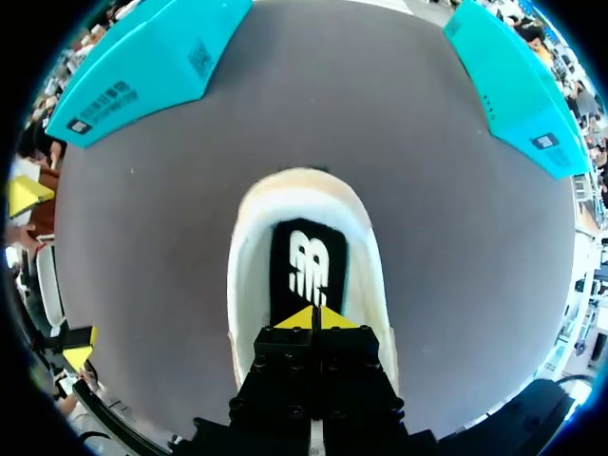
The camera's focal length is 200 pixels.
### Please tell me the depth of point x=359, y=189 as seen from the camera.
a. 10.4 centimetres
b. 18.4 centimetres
b.

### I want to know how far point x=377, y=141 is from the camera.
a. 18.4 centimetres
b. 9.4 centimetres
a.

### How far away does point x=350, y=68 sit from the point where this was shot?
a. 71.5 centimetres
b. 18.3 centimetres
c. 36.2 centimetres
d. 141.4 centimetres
b.

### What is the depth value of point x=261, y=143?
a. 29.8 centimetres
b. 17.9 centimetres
b.

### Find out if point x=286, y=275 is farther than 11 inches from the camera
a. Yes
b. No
b.

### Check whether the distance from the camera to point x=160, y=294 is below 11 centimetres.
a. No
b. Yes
a.

